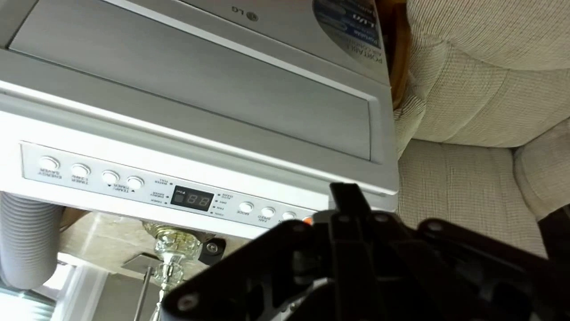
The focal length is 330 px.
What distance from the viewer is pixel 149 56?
32.7 cm

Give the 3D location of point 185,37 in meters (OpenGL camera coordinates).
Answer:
(-0.111, 0.137, -0.357)

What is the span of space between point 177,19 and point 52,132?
0.562 ft

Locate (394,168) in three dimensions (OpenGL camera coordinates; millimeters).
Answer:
(127, -6, -388)

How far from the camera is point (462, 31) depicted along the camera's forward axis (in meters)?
0.596

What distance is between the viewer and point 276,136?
1.125ft

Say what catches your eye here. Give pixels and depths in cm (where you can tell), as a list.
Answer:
- grey hose (29,236): 80.7 cm
- orange button (307,220)

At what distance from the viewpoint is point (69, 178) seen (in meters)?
0.311

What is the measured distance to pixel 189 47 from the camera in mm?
353

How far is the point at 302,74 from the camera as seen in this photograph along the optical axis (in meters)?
0.409

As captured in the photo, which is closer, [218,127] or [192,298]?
[192,298]

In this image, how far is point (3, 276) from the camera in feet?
3.056

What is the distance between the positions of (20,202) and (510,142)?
1.214 m

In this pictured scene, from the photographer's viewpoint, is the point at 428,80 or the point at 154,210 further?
the point at 428,80

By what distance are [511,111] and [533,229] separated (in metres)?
0.318

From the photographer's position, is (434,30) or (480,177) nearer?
(434,30)

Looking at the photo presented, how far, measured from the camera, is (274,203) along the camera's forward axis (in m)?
0.362

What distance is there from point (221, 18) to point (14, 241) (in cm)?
81.2
